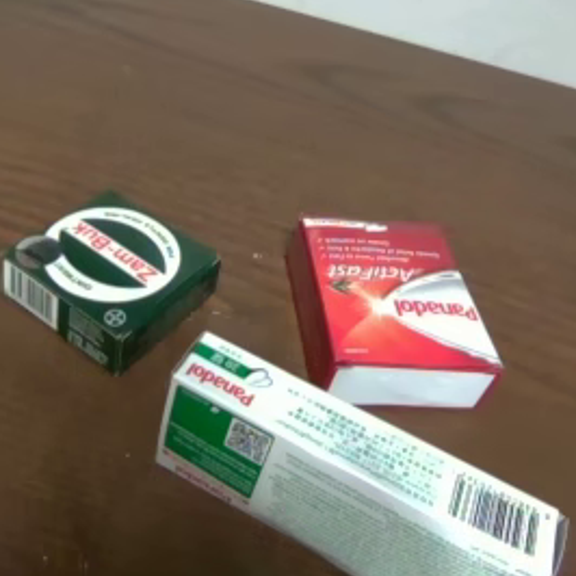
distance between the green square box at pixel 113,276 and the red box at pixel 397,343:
4.5 inches
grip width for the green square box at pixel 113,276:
2.6 inches
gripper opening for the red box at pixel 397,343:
3.0 inches
